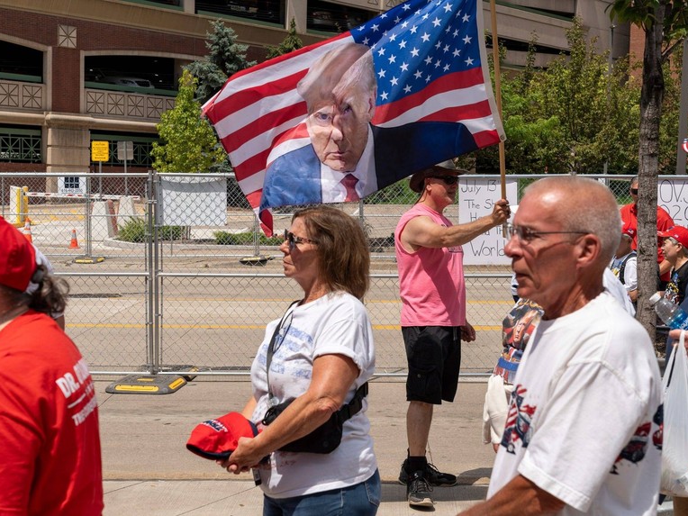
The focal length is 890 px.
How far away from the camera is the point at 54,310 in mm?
2597

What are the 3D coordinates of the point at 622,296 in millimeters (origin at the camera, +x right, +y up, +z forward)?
(1411, -196, 4507)

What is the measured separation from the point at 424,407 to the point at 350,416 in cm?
234

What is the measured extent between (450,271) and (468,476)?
5.27 ft

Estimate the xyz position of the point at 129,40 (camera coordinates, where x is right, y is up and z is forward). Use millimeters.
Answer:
(-9877, 9982, 41274)

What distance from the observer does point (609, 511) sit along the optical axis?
7.50 ft

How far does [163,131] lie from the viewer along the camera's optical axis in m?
31.5

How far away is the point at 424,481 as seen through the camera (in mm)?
5724

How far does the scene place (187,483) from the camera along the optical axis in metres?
6.24

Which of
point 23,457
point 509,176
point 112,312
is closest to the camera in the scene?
point 23,457

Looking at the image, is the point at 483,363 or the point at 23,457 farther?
the point at 483,363

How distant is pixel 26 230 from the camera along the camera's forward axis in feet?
44.4

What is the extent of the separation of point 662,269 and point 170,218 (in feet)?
16.0

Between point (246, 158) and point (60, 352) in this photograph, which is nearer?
point (60, 352)

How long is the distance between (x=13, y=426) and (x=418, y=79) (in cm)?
399

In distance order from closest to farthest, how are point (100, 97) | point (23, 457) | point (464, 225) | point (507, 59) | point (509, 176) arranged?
point (23, 457) → point (464, 225) → point (509, 176) → point (100, 97) → point (507, 59)

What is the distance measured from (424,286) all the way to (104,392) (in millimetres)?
4323

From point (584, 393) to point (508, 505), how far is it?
1.16 ft

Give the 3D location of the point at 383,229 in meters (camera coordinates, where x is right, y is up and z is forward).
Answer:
(0.44, 0.32, 10.02)

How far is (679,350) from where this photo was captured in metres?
3.54

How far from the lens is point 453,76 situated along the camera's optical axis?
565cm

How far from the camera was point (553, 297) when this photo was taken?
7.80 ft

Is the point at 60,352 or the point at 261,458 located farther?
the point at 261,458
